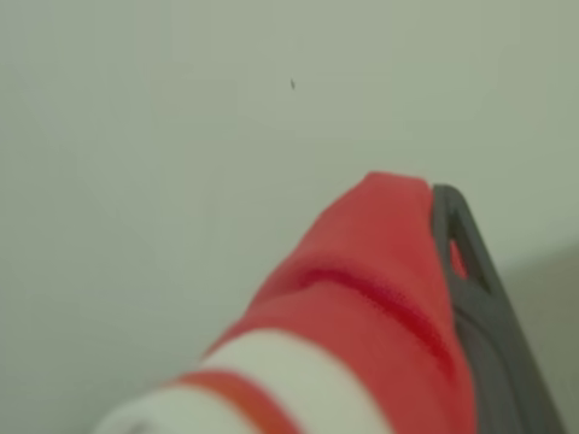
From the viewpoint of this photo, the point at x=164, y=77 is 0.44 m away.
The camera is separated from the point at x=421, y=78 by 0.52 m.
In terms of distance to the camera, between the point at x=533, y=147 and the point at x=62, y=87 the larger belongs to the point at x=533, y=147.
